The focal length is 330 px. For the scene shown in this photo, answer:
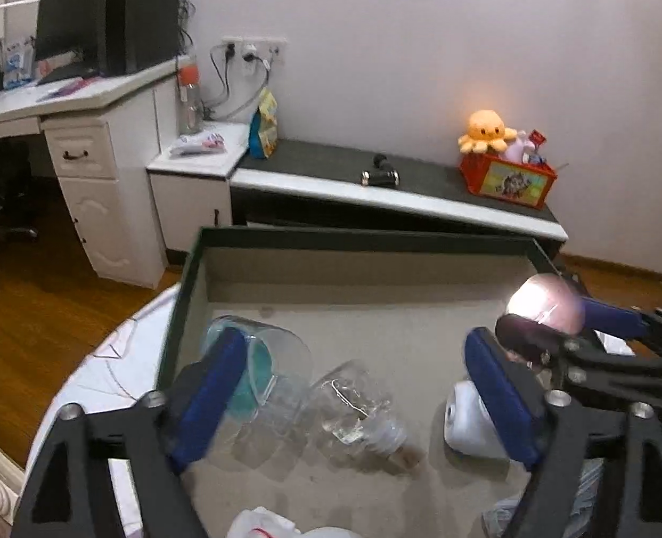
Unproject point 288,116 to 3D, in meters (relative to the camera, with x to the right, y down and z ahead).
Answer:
(-0.166, -0.570, 1.142)

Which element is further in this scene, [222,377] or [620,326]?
[620,326]

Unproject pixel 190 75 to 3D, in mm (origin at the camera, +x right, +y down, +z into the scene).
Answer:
(-506, -662, 931)

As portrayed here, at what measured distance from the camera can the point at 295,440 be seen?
175 millimetres

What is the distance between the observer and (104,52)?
2.180 ft

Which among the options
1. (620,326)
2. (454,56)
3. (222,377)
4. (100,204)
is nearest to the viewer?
(222,377)

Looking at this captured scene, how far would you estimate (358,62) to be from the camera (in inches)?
38.60

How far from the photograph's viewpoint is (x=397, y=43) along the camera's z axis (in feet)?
3.01

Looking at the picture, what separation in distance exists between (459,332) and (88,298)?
51.30 inches

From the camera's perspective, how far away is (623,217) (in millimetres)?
1238

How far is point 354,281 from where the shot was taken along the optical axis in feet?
0.84

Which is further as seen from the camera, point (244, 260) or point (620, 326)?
point (244, 260)

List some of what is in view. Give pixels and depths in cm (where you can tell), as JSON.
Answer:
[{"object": "desk", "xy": [95, 105], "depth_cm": 60.9}, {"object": "dark-rimmed box", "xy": [361, 240], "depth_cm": 23.8}, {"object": "clear glass bottle", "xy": [356, 407]}, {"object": "teal lid", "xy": [260, 372]}]

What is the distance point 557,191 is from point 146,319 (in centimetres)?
158.8

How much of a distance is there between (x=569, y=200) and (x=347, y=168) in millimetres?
1087

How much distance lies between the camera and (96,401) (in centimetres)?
16.7

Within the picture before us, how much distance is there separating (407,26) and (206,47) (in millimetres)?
734

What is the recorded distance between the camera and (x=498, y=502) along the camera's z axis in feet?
0.48
